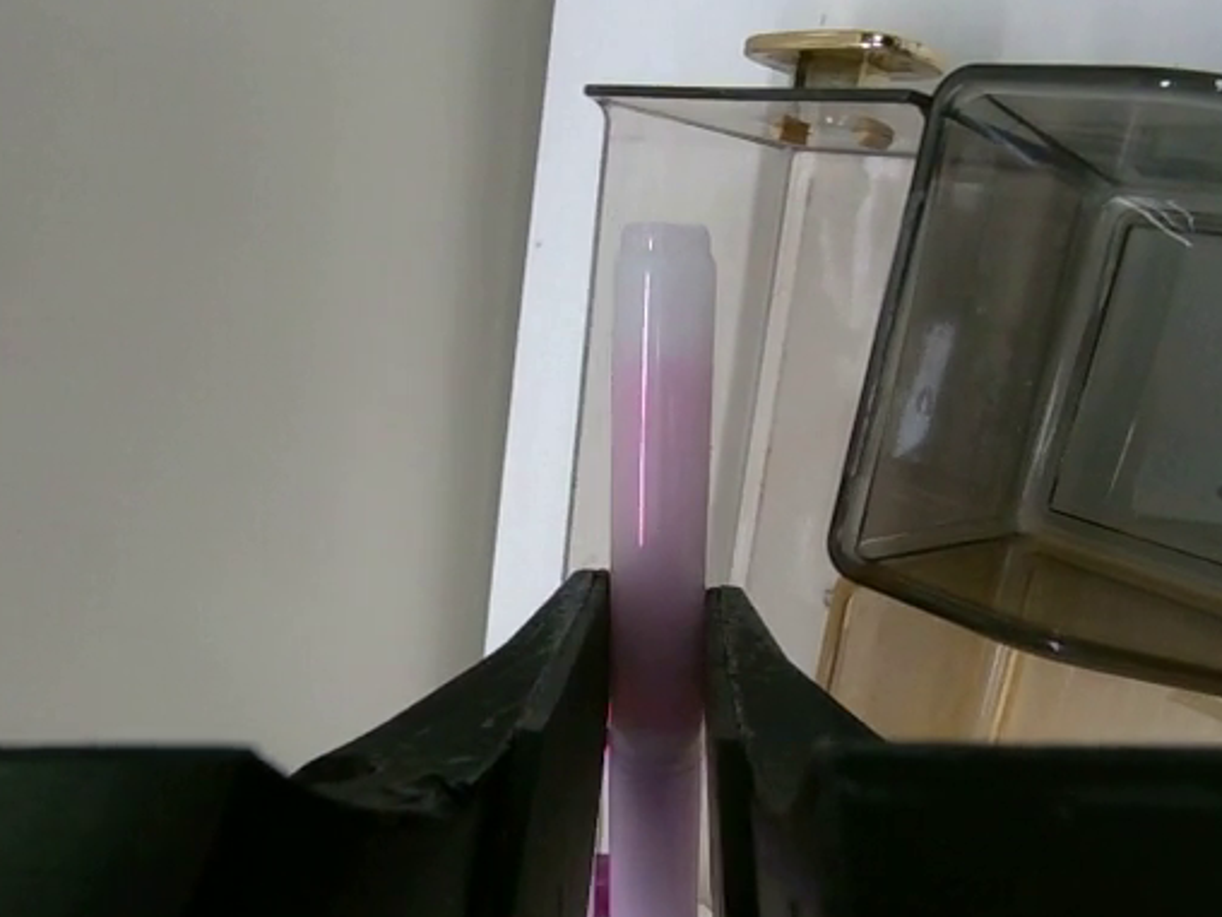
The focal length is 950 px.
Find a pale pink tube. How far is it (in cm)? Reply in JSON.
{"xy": [665, 273], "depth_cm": 12.4}
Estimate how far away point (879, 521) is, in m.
0.16
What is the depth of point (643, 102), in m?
0.19
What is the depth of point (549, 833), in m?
0.09
